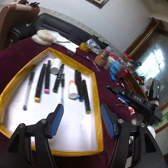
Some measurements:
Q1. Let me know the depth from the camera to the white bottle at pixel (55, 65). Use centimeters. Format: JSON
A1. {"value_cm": 24.2}

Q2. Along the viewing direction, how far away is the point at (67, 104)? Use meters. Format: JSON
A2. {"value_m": 0.213}

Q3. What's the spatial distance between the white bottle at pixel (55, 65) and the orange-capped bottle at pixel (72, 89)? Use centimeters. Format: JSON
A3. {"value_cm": 9.5}

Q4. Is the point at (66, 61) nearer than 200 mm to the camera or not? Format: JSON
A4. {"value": false}

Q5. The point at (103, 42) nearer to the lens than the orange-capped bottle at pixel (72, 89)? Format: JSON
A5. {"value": false}

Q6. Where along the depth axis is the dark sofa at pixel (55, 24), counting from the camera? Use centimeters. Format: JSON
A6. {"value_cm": 112.4}

